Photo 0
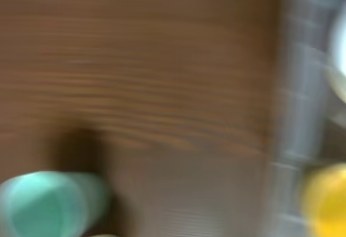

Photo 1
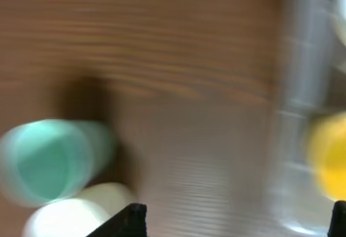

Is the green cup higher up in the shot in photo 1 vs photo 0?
yes
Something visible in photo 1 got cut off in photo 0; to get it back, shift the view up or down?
down
